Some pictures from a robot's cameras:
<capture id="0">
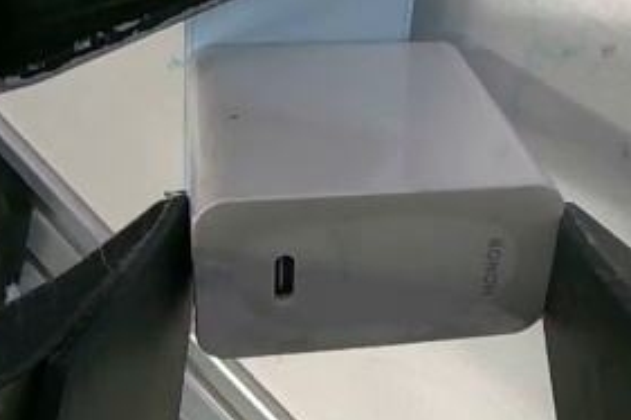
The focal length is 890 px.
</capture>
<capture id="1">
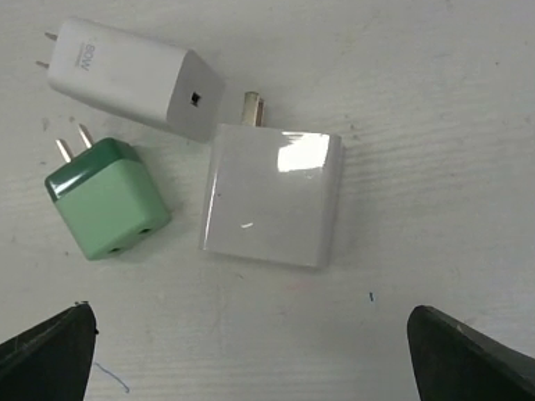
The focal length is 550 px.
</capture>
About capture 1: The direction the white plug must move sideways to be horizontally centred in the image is right.
